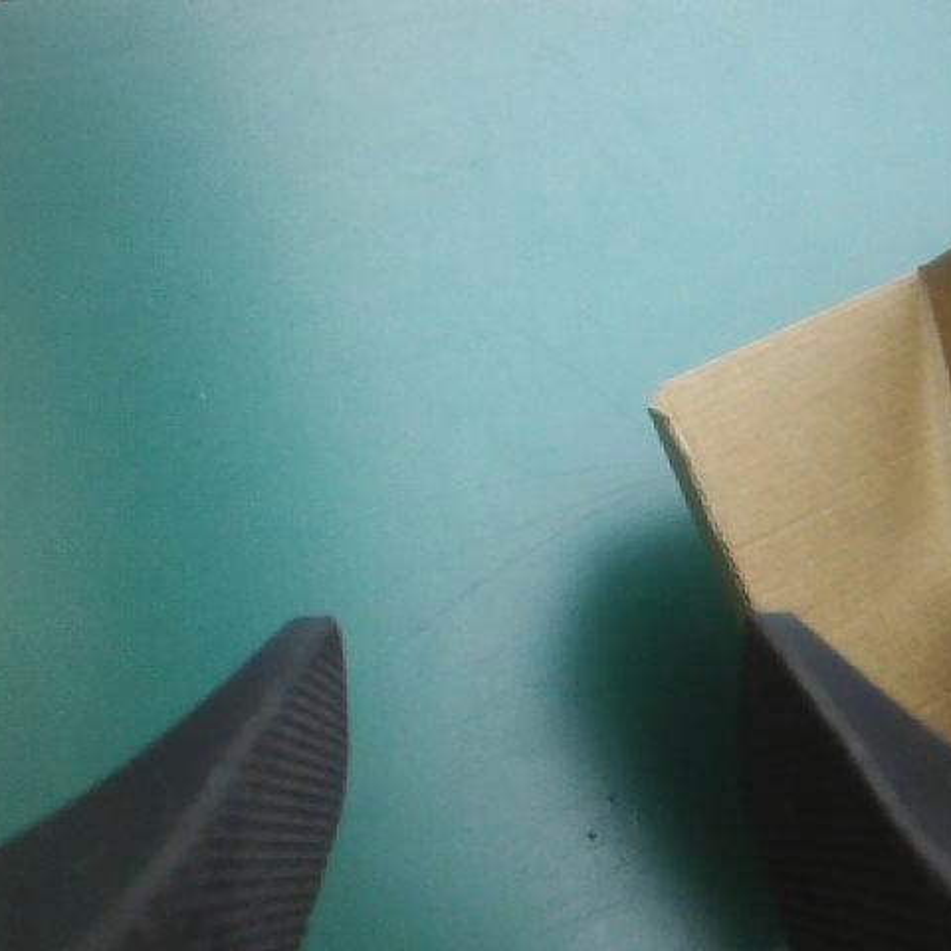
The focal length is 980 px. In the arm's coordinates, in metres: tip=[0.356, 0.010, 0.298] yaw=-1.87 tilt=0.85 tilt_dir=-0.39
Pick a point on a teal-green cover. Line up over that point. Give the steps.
Teal-green cover: pixel (310, 296)
Spot straight below the gripper: (481, 846)
Error right in the picture ≈ -0.072 m
Error up in the picture ≈ 0.213 m
Picture right, in the arm's axes = (cos(yaw), sin(yaw)) = (cos(-1.87), sin(-1.87)) = (-0.295, -0.956)
Picture up, in the arm's axes = (-sin(yaw), cos(yaw)) = (0.956, -0.295)
Move = error right × picture right + error up × picture up = -0.072 × (-0.295, -0.956) + 0.213 × (0.956, -0.295) = (0.225, 0.006) m
Target = tip + move = (0.356, 0.010) + (0.225, 0.006) = (0.581, 0.016) m
Distance to move = √(0.225² + 0.006²) = 0.225 m
Already lined up (within 0.02 m)? 0.225 ≥ 0.02, so no
